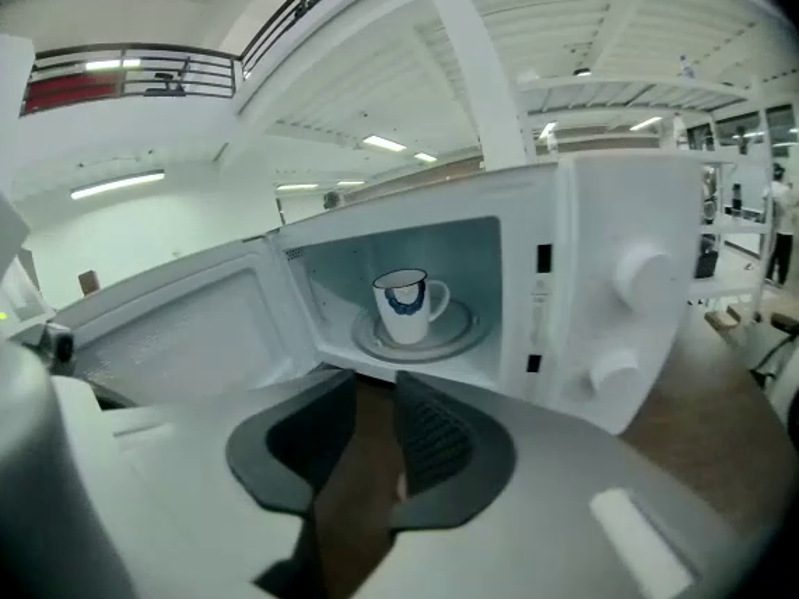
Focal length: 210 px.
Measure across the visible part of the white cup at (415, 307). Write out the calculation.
Actual size ≈ 9.7 cm
Opposite edges: (403, 269), (425, 335)
Size in the image = sqrt((425 - 403)^2 + (335 - 269)^2) = 70 px
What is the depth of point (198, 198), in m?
2.46
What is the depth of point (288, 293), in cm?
29.3
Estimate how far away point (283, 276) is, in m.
0.29
